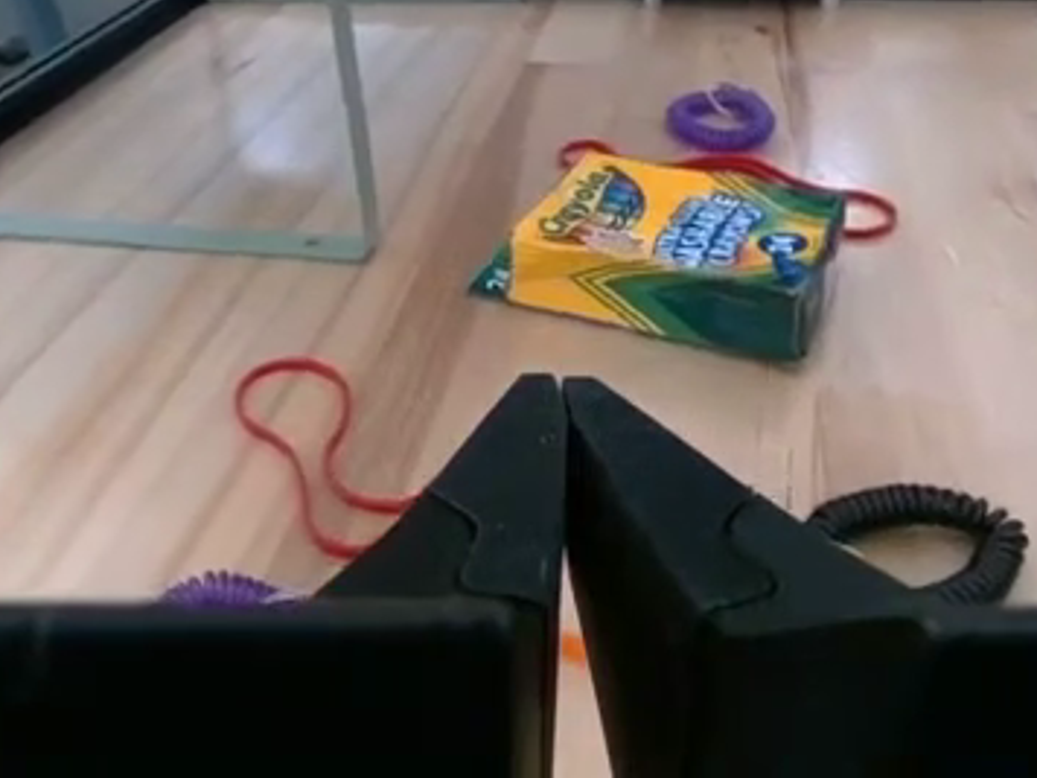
**Question:** What's the yellow-green crayon box's width? Tell me briefly.
**Answer:** Close to 4 in.

**Question:** Can you tell how far the yellow-green crayon box is from the camera? Answer in a sentence.
**Answer:** The yellow-green crayon box sits about 12 in away.

